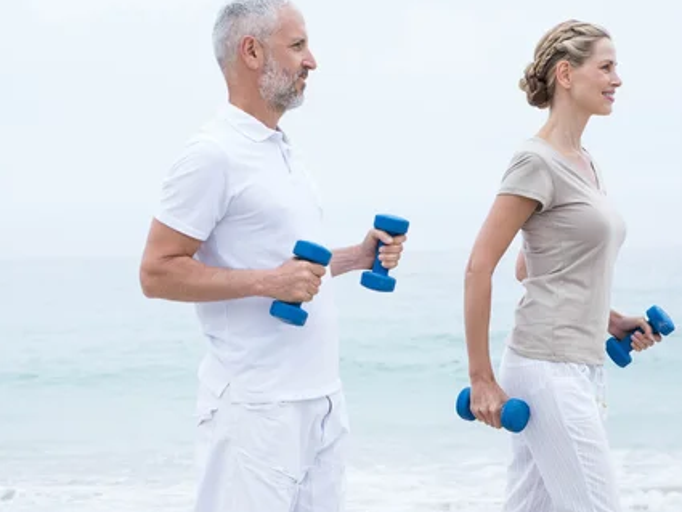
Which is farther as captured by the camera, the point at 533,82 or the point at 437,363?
the point at 437,363

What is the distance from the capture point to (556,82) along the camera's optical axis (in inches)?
102

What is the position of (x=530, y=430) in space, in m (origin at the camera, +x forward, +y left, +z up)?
(2.49, -0.37, -0.34)

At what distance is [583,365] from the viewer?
250 cm

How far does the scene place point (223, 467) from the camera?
2204 millimetres

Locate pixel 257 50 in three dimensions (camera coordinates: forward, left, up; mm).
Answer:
(2286, 151, 371)

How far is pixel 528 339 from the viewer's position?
2.51 meters

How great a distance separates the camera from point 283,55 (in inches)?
90.0

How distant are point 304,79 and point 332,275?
0.41m

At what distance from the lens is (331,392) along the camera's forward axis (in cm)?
230

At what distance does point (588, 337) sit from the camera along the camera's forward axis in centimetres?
250

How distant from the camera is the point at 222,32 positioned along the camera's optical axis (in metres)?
2.32

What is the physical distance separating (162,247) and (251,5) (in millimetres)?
482

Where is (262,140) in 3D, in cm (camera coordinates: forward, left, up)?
(228, 14, 21)

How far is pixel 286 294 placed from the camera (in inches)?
83.4

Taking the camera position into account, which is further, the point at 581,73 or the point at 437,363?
the point at 437,363

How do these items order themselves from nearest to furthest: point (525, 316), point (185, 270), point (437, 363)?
point (185, 270) < point (525, 316) < point (437, 363)

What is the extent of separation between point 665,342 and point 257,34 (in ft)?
36.5

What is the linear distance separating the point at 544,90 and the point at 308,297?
0.81 meters

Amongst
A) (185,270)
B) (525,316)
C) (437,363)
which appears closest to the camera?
(185,270)

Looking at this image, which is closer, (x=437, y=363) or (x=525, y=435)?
(x=525, y=435)

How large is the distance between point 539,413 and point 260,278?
68 cm

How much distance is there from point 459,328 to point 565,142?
11178 millimetres
